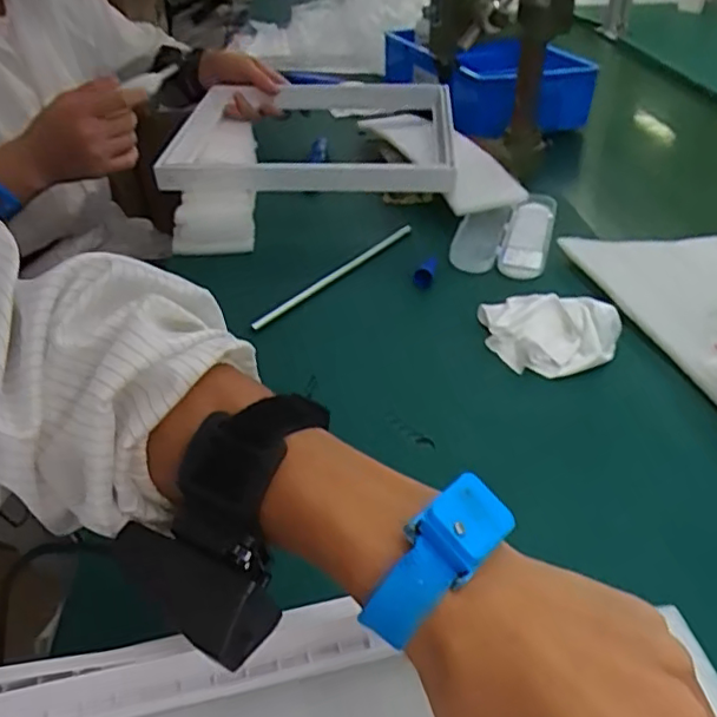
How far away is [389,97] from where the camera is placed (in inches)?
35.33

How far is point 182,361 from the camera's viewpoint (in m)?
0.26

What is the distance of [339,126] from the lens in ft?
2.94

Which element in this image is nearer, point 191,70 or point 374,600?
point 374,600

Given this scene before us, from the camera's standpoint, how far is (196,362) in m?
0.26

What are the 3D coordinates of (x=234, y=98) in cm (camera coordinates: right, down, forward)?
(-16.2, -33.9, 85.7)

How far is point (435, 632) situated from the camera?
216mm

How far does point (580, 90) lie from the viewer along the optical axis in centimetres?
90.6

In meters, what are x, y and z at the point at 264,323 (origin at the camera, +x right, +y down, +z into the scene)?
(-0.081, -0.030, 0.566)

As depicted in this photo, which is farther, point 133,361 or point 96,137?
point 96,137

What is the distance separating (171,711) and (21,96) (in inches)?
28.25

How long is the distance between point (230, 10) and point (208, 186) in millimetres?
1324

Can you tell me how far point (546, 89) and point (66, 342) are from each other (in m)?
0.77

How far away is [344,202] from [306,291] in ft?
0.51

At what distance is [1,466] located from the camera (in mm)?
241

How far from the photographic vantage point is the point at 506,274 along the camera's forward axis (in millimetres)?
631

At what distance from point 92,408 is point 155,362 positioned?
0.090 feet

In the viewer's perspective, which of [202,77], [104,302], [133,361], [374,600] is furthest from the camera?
[202,77]

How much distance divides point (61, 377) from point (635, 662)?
22.8 cm

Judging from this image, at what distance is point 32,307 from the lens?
0.26 metres

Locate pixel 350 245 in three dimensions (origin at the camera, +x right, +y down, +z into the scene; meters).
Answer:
(-0.008, -0.116, 0.677)

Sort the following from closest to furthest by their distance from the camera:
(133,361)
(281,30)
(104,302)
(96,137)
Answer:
1. (133,361)
2. (104,302)
3. (96,137)
4. (281,30)

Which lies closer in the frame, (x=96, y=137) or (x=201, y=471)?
(x=201, y=471)
